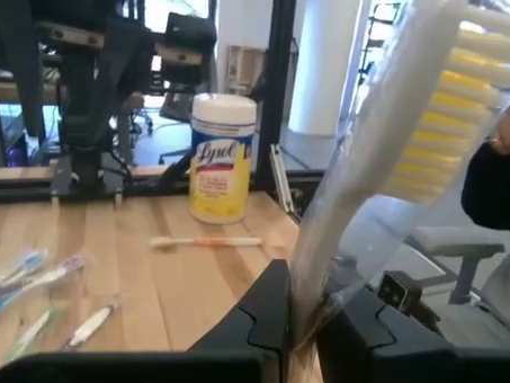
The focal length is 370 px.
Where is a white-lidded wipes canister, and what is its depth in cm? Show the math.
Location: (224, 112)
Opposite edges: (194, 157), (250, 161)
Size in the image = √((250 − 194)² + (161 − 157)²) = 56 px
Actual size ≈ 9.4 cm
Depth = focal length × actual size / size in the image = 370 × 9.4 / 56 = 62.1 cm
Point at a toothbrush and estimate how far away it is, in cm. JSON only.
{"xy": [444, 86], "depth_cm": 5.9}
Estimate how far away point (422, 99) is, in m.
0.060
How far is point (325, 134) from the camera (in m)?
4.785
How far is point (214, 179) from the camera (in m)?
0.614
